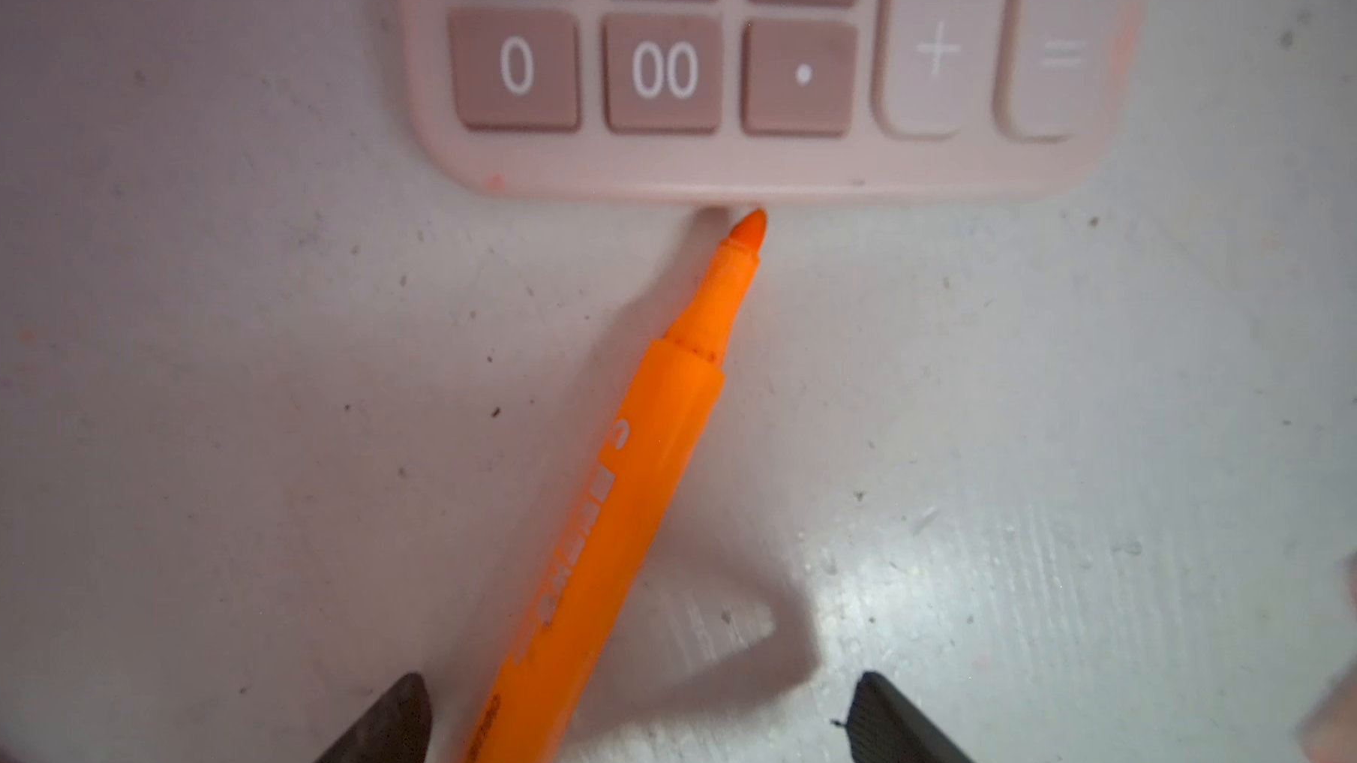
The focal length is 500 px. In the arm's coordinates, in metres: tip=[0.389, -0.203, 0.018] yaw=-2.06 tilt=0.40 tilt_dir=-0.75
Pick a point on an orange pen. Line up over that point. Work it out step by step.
Orange pen: pixel (609, 533)
Where the gripper would land: (632, 684)
Error right in the picture ≈ -0.005 m
Error up in the picture ≈ 0.033 m
Picture right, in the arm's axes = (cos(yaw), sin(yaw)) = (cos(-2.06), sin(-2.06)) = (-0.470, -0.883)
Picture up, in the arm's axes = (-sin(yaw), cos(yaw)) = (0.883, -0.470)
Move = error right × picture right + error up × picture up = -0.005 × (-0.470, -0.883) + 0.033 × (0.883, -0.470) = (0.031, -0.011) m
Goal = tip + move = (0.389, -0.203) + (0.031, -0.011) = (0.420, -0.214) m
Length of the move = √(0.031² + (-0.011)²) = 0.033 m
Already lined up (within 0.02 m)? 0.033 ≥ 0.02, so no
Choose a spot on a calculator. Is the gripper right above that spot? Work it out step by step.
Calculator: pixel (599, 88)
Where the gripper would land: (632, 684)
Error right in the picture ≈ -0.006 m
Error up in the picture ≈ 0.099 m
Picture right, in the arm's axes = (cos(yaw), sin(yaw)) = (cos(-2.06), sin(-2.06)) = (-0.470, -0.883)
Picture up, in the arm's axes = (-sin(yaw), cos(yaw)) = (0.883, -0.470)
Move = error right × picture right + error up × picture up = -0.006 × (-0.470, -0.883) + 0.099 × (0.883, -0.470) = (0.090, -0.041) m
Goal = tip + move = (0.389, -0.203) + (0.090, -0.041) = (0.479, -0.244) m
Length of the move = √(0.090² + (-0.041)²) = 0.099 m
Lined up (within 0.02 m)? 0.099 ≥ 0.02, so no
